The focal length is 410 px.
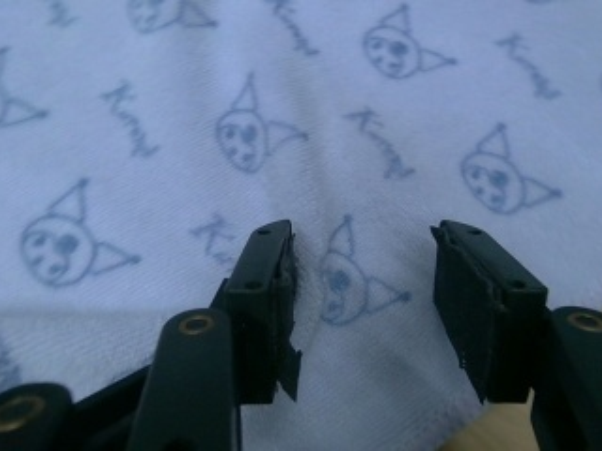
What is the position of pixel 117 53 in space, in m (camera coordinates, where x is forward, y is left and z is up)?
(0.148, 0.064, 0.061)

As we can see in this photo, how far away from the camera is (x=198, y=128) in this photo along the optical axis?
0.136m

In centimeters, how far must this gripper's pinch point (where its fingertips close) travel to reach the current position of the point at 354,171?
3.2

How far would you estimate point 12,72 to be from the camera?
142 mm

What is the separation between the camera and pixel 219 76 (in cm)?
14.5

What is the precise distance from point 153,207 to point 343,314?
0.211ft

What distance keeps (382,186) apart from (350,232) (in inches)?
0.81

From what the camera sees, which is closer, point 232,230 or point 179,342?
point 179,342

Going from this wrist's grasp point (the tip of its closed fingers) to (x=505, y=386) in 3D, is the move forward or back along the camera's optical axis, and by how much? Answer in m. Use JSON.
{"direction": "back", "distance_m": 0.038}

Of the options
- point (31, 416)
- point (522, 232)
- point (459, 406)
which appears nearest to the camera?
point (31, 416)

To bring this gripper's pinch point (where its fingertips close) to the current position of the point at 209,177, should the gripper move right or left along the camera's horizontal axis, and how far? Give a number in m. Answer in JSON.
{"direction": "left", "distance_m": 0.045}

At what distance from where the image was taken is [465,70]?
156mm

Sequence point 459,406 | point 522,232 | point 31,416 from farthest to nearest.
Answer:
point 522,232
point 459,406
point 31,416

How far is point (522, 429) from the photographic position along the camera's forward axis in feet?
0.314

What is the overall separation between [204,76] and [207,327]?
0.341ft

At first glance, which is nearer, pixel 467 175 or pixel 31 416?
pixel 31 416

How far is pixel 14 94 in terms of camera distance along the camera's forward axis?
0.139 metres

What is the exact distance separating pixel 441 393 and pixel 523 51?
0.138m

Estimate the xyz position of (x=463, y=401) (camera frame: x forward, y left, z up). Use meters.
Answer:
(0.098, -0.040, -0.043)

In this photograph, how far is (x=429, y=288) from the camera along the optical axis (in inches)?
4.51

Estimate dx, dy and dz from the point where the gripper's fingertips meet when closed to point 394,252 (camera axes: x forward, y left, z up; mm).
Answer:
(7, -10, -2)

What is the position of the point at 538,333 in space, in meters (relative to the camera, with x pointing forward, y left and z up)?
(0.069, -0.042, -0.019)

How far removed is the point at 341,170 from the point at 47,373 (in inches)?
3.73

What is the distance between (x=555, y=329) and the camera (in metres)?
0.063

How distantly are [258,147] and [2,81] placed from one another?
8.7 cm

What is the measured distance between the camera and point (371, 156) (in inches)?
5.36

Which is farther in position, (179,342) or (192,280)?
(192,280)
